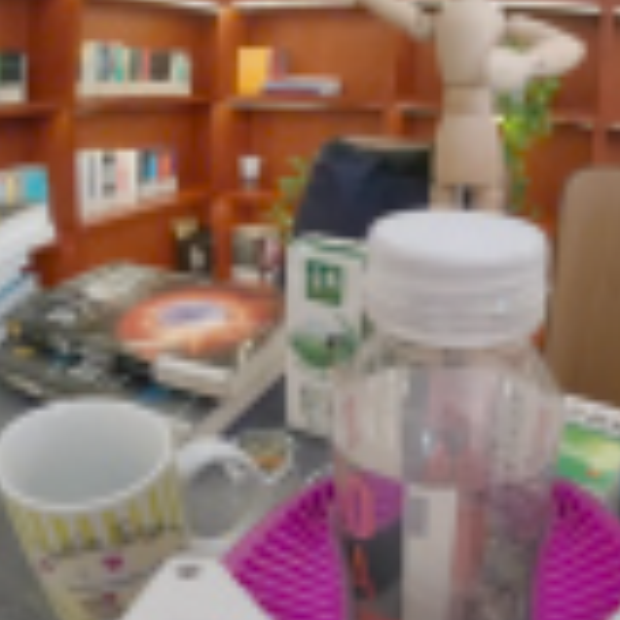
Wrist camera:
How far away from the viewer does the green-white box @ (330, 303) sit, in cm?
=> around 36.8 cm
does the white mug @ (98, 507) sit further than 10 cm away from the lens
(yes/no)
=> yes
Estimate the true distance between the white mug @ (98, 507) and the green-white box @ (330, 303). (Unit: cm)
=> around 21.2 cm
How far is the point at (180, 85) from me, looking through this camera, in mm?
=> around 2329 mm
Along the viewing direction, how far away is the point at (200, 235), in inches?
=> around 106.5 in
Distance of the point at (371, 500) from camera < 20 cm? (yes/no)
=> yes
